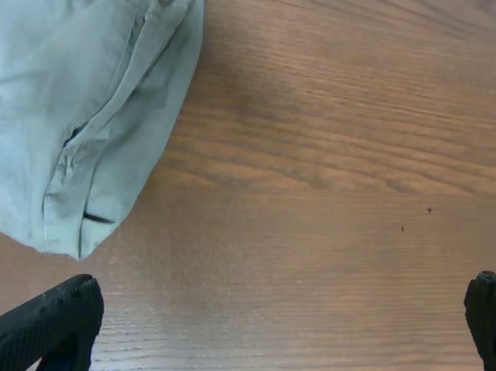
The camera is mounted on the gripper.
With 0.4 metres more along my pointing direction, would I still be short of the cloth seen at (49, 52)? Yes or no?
No.
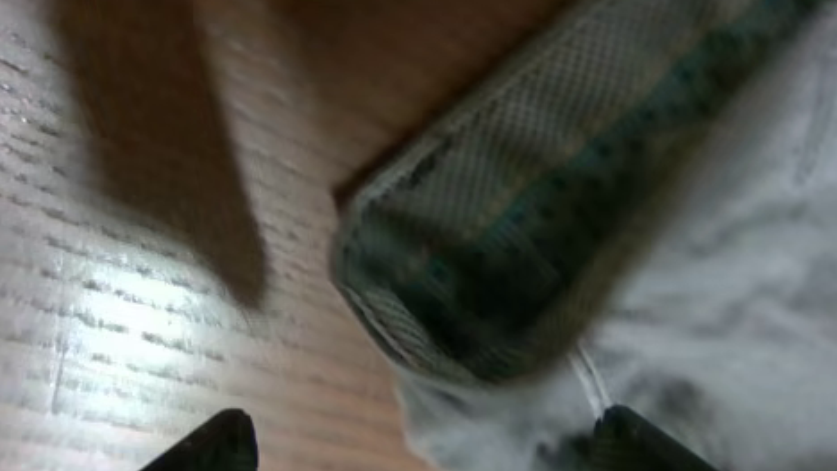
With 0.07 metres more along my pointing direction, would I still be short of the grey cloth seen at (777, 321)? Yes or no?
No.
